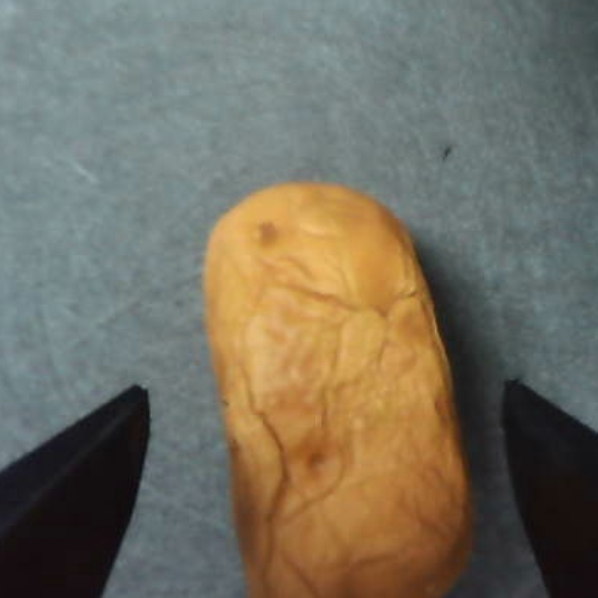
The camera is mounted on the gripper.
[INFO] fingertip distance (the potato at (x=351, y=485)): 1.4 cm
